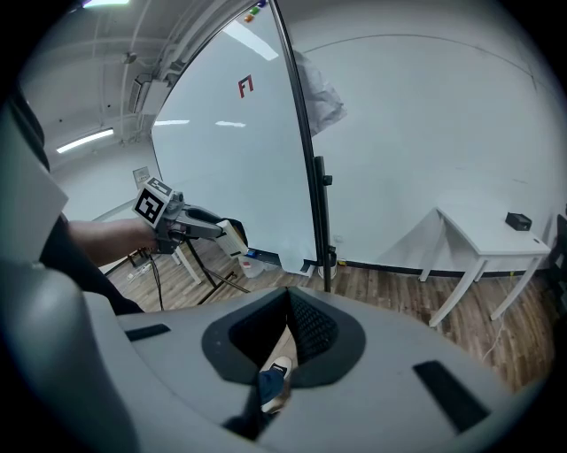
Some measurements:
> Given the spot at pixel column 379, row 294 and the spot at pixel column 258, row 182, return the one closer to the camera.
The spot at pixel column 258, row 182
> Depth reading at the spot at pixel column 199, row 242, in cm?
Roughly 267.9 centimeters
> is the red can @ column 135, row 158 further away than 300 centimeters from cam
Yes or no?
No red can visible
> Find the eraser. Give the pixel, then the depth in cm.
column 232, row 237, 31.0 centimeters
